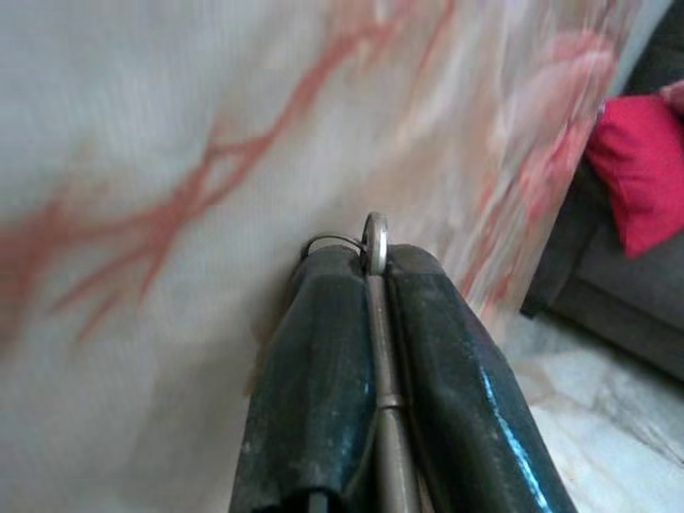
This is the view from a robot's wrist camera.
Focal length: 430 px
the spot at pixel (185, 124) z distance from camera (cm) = 6.3
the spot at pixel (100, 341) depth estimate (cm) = 6.5
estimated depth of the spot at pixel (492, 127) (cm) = 17.0
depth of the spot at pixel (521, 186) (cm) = 25.2
